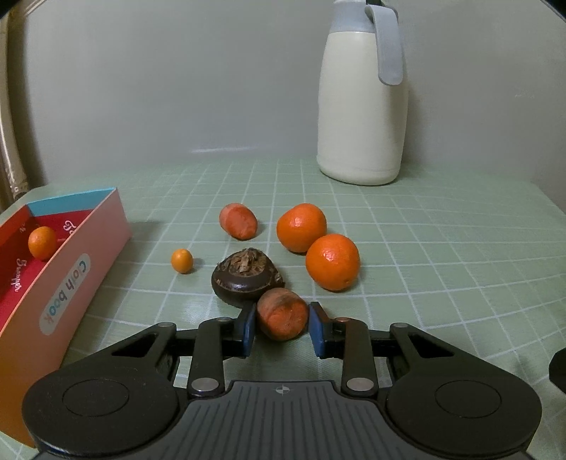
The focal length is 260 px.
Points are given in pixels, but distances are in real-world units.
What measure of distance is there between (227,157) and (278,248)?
0.289 metres

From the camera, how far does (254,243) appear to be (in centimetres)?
24.0

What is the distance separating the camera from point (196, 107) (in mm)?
411

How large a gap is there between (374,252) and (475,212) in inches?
7.81

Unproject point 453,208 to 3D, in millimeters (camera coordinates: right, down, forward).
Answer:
(225, -47, 294)

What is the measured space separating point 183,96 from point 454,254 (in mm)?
478

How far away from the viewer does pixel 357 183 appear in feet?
1.119

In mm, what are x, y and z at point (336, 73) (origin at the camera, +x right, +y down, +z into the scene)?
(67, -211, 273)

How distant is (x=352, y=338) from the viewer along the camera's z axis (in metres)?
0.087

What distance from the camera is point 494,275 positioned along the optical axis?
0.189 m

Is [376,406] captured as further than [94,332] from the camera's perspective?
No

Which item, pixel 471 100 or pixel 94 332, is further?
pixel 471 100

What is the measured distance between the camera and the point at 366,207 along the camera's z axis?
0.958 feet

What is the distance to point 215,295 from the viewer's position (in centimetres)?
18.8

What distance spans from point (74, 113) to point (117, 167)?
0.187m

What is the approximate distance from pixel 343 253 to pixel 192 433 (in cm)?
14.6

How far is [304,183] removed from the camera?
1.153ft

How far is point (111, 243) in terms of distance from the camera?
0.697 ft

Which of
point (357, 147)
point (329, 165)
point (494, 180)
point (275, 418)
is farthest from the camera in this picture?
point (494, 180)

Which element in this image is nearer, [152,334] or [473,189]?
[152,334]

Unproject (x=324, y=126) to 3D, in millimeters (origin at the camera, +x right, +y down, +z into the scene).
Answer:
(57, -158, 327)

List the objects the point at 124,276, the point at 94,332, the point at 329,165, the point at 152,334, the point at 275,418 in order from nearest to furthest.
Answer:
the point at 275,418, the point at 152,334, the point at 94,332, the point at 124,276, the point at 329,165

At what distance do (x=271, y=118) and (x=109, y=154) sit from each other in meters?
0.359
